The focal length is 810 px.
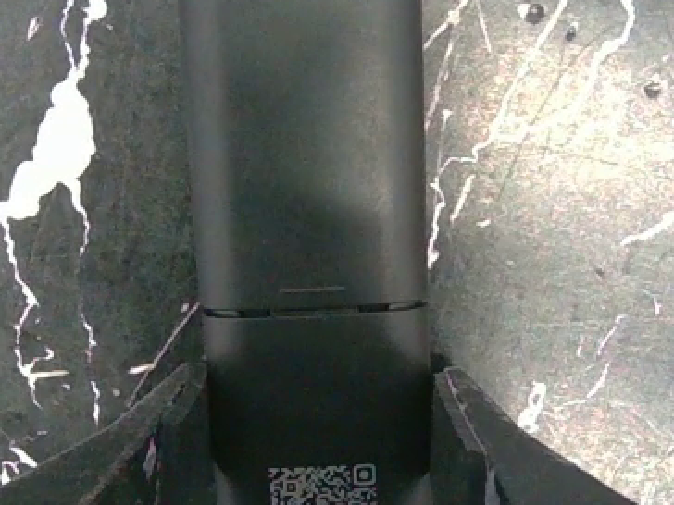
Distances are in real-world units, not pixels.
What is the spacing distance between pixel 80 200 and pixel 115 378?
0.113 feet

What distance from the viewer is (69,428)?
0.516ft

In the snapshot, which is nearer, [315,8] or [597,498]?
[597,498]

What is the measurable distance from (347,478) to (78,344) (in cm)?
5.8

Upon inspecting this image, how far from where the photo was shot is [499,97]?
0.466 feet

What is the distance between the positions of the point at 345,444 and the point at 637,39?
0.087 meters

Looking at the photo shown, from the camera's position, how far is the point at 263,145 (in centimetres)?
13.1

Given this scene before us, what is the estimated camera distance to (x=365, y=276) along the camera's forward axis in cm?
13.4

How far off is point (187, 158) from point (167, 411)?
49 millimetres

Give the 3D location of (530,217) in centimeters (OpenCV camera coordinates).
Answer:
(3.5, -0.6, 14.5)

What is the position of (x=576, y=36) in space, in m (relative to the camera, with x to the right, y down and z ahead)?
(0.042, -0.037, 0.139)

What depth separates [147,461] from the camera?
3.98 inches

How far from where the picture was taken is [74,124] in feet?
0.483

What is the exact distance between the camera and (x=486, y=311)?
0.487 ft

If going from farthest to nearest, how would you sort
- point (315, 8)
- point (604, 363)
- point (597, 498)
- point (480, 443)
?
point (604, 363), point (315, 8), point (480, 443), point (597, 498)

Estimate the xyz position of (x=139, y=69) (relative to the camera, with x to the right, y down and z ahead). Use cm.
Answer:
(-3.5, -3.2, 14.5)

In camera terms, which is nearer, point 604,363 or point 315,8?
point 315,8

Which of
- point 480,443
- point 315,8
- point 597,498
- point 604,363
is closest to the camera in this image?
point 597,498

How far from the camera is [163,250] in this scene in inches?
5.91

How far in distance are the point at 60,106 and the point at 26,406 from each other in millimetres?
58

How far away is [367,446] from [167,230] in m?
0.054

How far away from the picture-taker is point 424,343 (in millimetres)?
139

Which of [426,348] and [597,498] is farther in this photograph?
[426,348]
